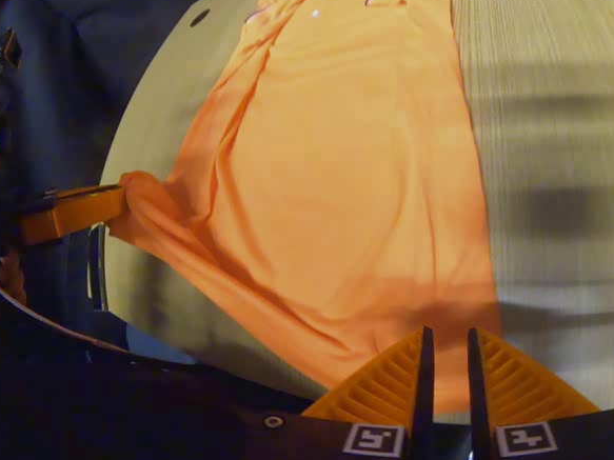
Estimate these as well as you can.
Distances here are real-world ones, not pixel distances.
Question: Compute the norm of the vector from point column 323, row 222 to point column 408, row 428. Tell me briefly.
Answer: Straight line: 168 mm.

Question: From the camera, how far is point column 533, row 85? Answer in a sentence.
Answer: Point column 533, row 85 sits about 164 mm away.

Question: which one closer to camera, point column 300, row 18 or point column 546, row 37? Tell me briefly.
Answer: Looks like point column 546, row 37.

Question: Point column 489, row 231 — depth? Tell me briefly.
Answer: Close to 168 mm.

